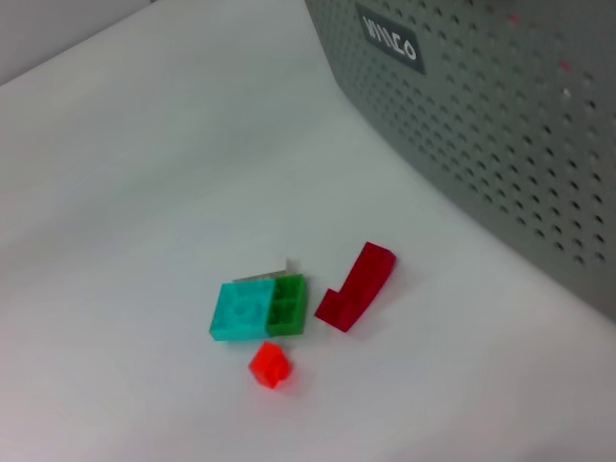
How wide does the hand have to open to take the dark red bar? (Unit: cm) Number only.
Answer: 1.7
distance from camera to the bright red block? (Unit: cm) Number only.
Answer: 31.3
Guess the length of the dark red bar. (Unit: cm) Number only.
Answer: 4.8
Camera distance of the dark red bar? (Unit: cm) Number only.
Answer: 32.9
